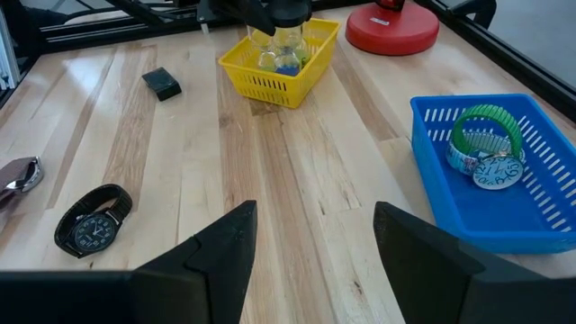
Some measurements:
If the black wristwatch shifted slightly right in the frame, would the horizontal distance between the black wristwatch and the green-banded watch shrink?
Yes

For someone opposite the camera, to bring the green-banded watch closer to the black wristwatch, should I say move it to your left or right?
Right

Because of the blue basket at (517, 220), which side of the frame is the safe lane, left or right?
Left

Scanning the photo bottom row first and moving up, which gets encountered earlier, the black wristwatch or the green-banded watch?
The black wristwatch

